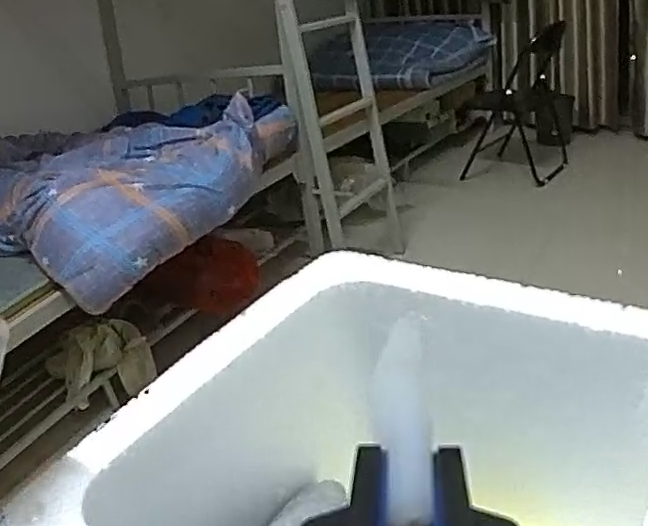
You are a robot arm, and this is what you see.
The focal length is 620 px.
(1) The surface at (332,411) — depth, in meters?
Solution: 0.252 m
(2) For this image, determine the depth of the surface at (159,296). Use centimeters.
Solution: 191.4 cm
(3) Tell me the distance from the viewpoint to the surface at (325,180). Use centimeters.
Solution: 189.2 cm
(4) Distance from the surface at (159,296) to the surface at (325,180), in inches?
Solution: 25.1 in
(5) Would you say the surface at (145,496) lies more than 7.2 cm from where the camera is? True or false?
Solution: True
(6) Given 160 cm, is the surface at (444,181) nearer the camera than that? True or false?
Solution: False
